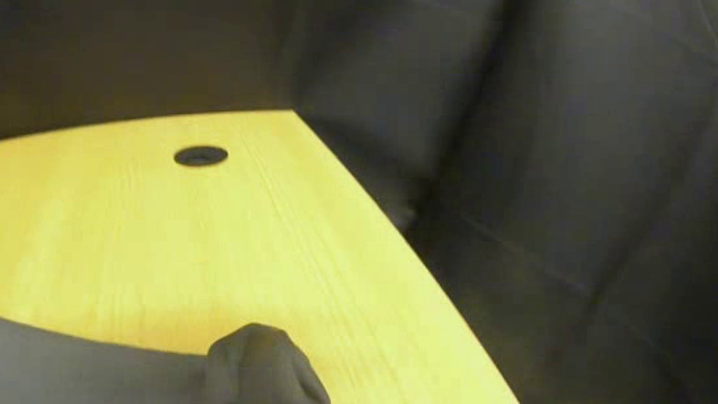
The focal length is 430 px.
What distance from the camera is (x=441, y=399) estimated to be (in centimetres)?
19.2

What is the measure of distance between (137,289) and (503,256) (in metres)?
0.381

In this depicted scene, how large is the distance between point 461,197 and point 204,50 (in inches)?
13.81

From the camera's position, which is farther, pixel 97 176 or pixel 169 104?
pixel 169 104

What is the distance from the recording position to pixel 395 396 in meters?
0.188

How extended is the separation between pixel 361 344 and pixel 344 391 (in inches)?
1.36

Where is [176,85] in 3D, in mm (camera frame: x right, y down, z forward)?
(-201, -163, 448)

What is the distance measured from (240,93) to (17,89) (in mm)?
268

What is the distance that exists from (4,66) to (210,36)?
0.233 meters

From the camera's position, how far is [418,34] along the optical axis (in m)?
0.477

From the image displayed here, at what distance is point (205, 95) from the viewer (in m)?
0.473

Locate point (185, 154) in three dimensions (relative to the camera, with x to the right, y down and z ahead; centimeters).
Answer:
(-16.0, -5.6, 37.5)

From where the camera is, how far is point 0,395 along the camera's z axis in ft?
0.382

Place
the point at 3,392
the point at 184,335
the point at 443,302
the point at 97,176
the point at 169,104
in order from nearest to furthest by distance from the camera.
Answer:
the point at 3,392
the point at 184,335
the point at 443,302
the point at 97,176
the point at 169,104

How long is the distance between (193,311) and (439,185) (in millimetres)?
398

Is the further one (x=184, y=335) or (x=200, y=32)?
(x=200, y=32)

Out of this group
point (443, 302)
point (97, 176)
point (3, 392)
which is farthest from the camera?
point (97, 176)

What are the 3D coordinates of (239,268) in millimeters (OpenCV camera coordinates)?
(-72, 45, 245)

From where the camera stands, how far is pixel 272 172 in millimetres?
363

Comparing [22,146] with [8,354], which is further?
[22,146]

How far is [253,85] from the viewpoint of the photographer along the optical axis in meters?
0.490

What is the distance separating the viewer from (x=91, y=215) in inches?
10.50

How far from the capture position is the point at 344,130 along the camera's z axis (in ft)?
1.760
